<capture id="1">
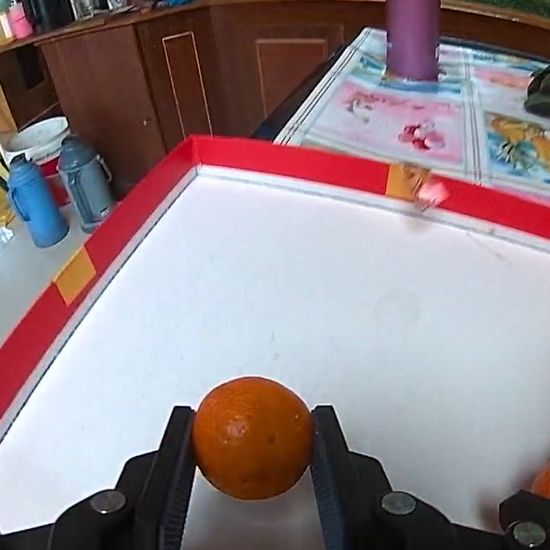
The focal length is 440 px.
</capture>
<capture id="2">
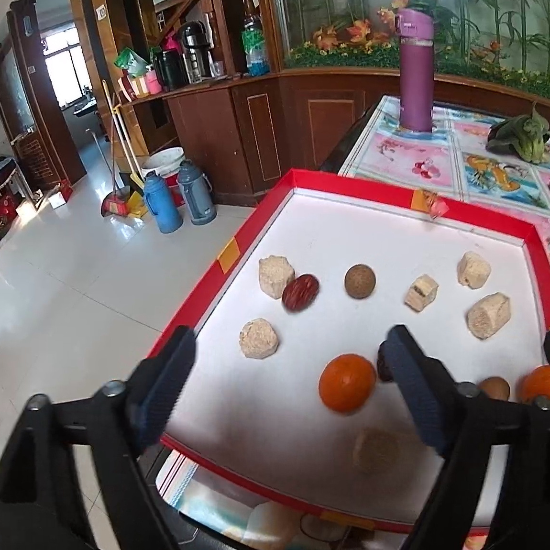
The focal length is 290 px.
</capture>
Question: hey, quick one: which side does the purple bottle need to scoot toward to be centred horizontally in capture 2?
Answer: Left

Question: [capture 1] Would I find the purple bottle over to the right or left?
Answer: Right

